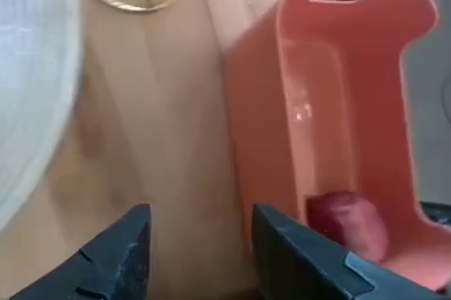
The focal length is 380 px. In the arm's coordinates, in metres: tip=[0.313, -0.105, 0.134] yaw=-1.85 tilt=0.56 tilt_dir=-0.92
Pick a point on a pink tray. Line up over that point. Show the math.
Pink tray: pixel (328, 104)
Spot straight below the gripper: (110, 207)
Offset right in the image ≈ 0.190 m
Offset up in the image ≈ 0.087 m
Image right, in the arm's axes = (cos(yaw), sin(yaw)) = (cos(-1.85), sin(-1.85)) = (-0.276, -0.961)
Image up, in the arm's axes = (-sin(yaw), cos(yaw)) = (0.961, -0.276)
Move = offset right × image right + offset up × image up = 0.190 × (-0.276, -0.961) + 0.087 × (0.961, -0.276) = (0.031, -0.207) m
New position = tip + move = (0.313, -0.105) + (0.031, -0.207) = (0.344, -0.312) m
Length of the move = √(0.031² + (-0.207)²) = 0.209 m
Already lined up (within 0.02 m)? 0.209 ≥ 0.02, so no
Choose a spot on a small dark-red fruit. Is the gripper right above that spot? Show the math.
Small dark-red fruit: pixel (344, 219)
Spot straight below the gripper: (110, 207)
Offset right in the image ≈ 0.148 m
Offset up in the image ≈ -0.008 m
Image right, in the arm's axes = (cos(yaw), sin(yaw)) = (cos(-1.85), sin(-1.85)) = (-0.276, -0.961)
Image up, in the arm's axes = (-sin(yaw), cos(yaw)) = (0.961, -0.276)
Move = offset right × image right + offset up × image up = 0.148 × (-0.276, -0.961) + (-0.008) × (0.961, -0.276) = (-0.049, -0.140) m
New position = tip + move = (0.313, -0.105) + (-0.049, -0.140) = (0.264, -0.245) m
Length of the move = √((-0.049)² + (-0.140)²) = 0.148 m
Lined up (within 0.02 m)? 0.148 ≥ 0.02, so no
